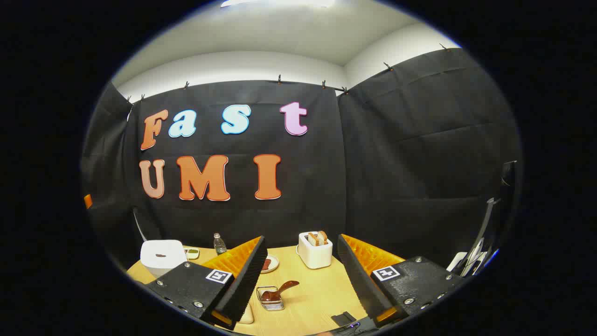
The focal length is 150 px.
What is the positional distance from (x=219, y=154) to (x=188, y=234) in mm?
665

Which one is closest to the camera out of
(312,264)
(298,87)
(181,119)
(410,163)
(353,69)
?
(312,264)

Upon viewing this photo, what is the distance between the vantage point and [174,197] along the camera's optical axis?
70.0 cm

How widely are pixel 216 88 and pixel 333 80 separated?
1.420m

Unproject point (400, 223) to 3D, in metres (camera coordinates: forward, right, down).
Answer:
(0.632, 0.542, 0.320)

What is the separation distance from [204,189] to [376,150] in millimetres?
1092

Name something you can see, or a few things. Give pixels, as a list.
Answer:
- metal holder (270,298)

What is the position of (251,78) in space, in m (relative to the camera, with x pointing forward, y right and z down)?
(1.005, -0.430, -0.912)

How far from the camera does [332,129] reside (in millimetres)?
1024

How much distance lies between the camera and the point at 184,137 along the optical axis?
2.402 feet

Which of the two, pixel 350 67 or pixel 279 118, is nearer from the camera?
pixel 279 118

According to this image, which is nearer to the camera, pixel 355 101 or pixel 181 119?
pixel 181 119

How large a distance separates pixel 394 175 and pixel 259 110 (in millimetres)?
949

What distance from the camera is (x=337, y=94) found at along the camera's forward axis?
3.843 ft

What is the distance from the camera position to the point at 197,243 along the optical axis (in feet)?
2.360

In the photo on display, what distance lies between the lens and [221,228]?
2.563 ft

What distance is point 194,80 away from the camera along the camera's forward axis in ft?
2.538

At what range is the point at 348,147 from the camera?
1.052 m
